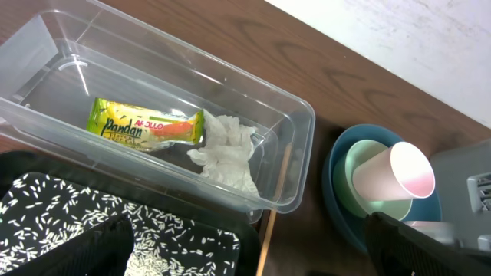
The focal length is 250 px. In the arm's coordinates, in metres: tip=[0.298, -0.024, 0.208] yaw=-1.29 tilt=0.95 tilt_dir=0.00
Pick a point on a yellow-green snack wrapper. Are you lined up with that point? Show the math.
Yellow-green snack wrapper: pixel (146, 129)
Spot straight below the gripper: (175, 244)
Gap right in the image ≈ -0.052 m
Gap up in the image ≈ 0.130 m
Image right, in the arm's axes = (cos(yaw), sin(yaw)) = (cos(-1.29), sin(-1.29)) = (0.277, -0.961)
Image up, in the arm's axes = (-sin(yaw), cos(yaw)) = (0.961, 0.277)
Move = gap right × image right + gap up × image up = -0.052 × (0.277, -0.961) + 0.130 × (0.961, 0.277) = (0.111, 0.086) m
Goal = tip + move = (0.298, -0.024) + (0.111, 0.086) = (0.409, 0.062) m
Length of the move = √(0.111² + 0.086²) = 0.140 m
Lined up (within 0.02 m)? 0.140 ≥ 0.02, so no
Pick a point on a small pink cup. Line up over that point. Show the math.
Small pink cup: pixel (394, 177)
Spot straight below the gripper: (175, 244)
Gap right in the image ≈ 0.255 m
Gap up in the image ≈ 0.083 m
Image right, in the arm's axes = (cos(yaw), sin(yaw)) = (cos(-1.29), sin(-1.29)) = (0.277, -0.961)
Image up, in the arm's axes = (-sin(yaw), cos(yaw)) = (0.961, 0.277)
Move = gap right × image right + gap up × image up = 0.255 × (0.277, -0.961) + 0.083 × (0.961, 0.277) = (0.150, -0.222) m
Goal = tip + move = (0.298, -0.024) + (0.150, -0.222) = (0.448, -0.246) m
Length of the move = √(0.150² + (-0.222)²) = 0.268 m
Lined up to begin with (within 0.02 m)? 0.268 ≥ 0.02, so no
